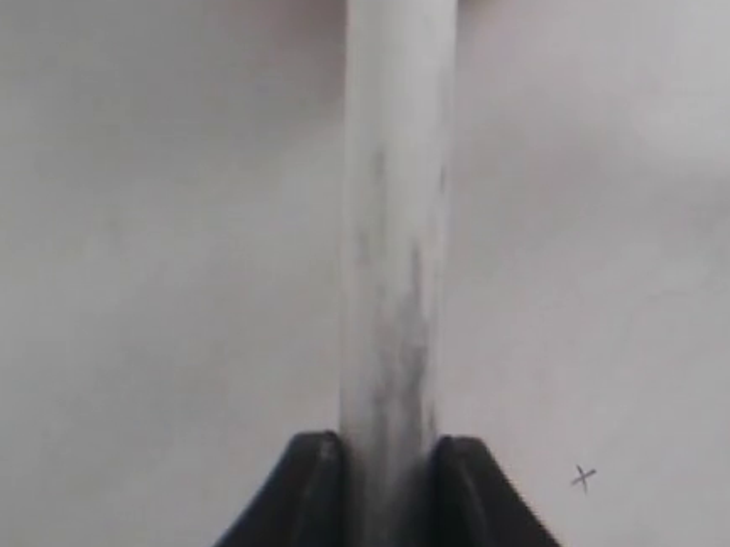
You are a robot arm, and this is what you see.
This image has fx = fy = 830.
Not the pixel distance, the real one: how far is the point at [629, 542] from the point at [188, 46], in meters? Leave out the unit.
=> 0.22
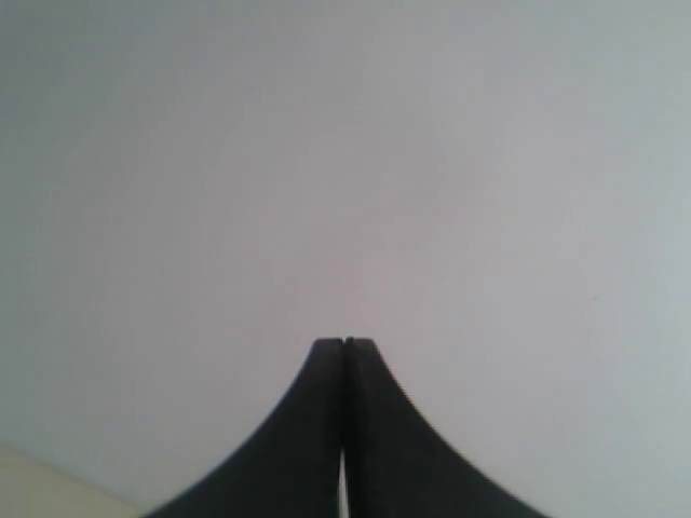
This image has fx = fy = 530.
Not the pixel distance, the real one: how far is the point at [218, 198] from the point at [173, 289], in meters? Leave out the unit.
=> 0.12
